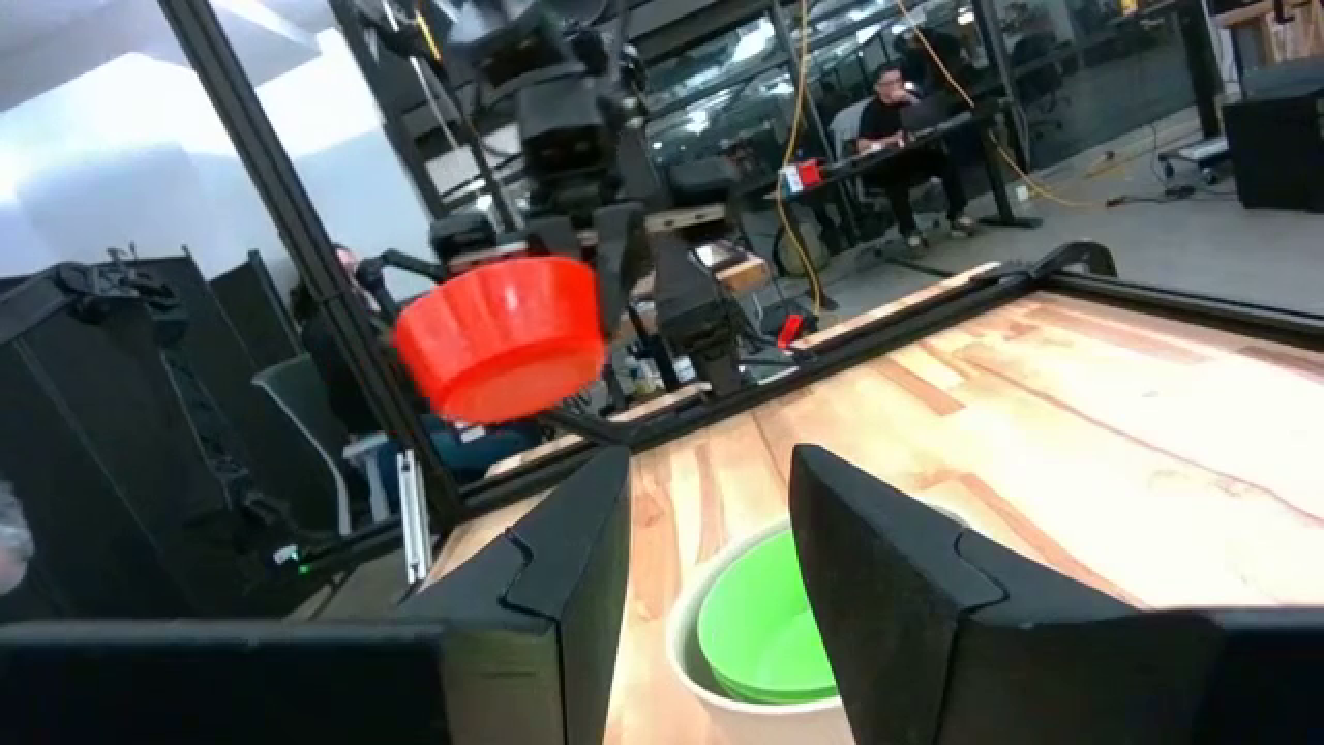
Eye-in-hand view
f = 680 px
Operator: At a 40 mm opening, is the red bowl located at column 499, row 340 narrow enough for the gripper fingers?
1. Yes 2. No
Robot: 2. No
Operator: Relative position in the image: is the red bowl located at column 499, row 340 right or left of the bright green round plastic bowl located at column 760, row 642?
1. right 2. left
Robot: 2. left
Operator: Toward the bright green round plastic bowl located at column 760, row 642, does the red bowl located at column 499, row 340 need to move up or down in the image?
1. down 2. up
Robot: 1. down
